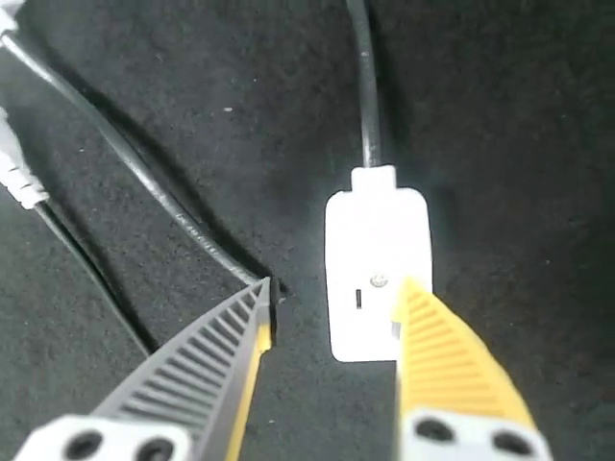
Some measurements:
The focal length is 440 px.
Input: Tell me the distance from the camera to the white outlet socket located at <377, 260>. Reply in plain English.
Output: Roughly 123 mm from the viewpoint.
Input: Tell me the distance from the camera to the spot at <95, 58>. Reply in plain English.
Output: Roughly 147 mm from the viewpoint.
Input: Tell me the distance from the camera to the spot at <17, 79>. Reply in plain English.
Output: Roughly 155 mm from the viewpoint.
